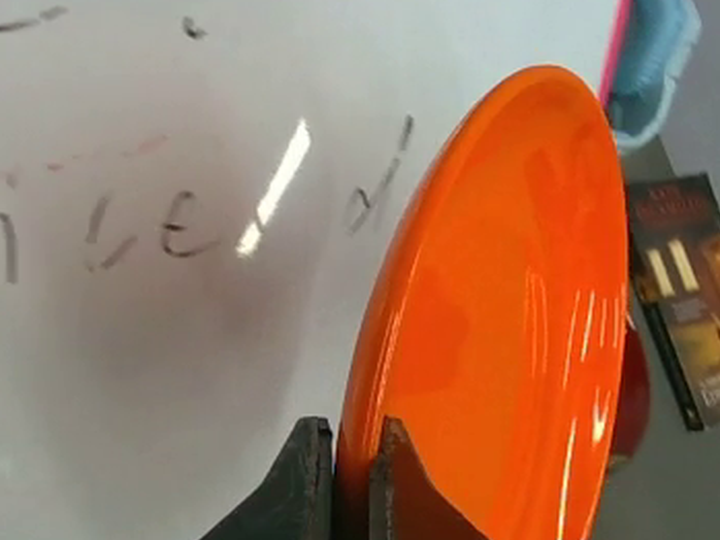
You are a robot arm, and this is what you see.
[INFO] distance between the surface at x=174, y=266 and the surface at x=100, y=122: 0.05 m
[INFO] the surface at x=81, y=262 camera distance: 0.23 m
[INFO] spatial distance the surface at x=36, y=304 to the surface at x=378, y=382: 0.14 m
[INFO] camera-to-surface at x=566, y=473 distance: 0.22 m
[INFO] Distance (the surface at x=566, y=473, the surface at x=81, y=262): 0.15 m
